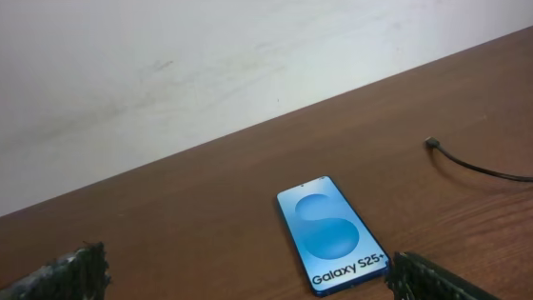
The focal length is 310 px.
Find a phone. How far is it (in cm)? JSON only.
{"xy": [344, 255], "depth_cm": 29.6}
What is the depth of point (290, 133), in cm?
56.5
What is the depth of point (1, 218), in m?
0.635
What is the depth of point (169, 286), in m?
0.339
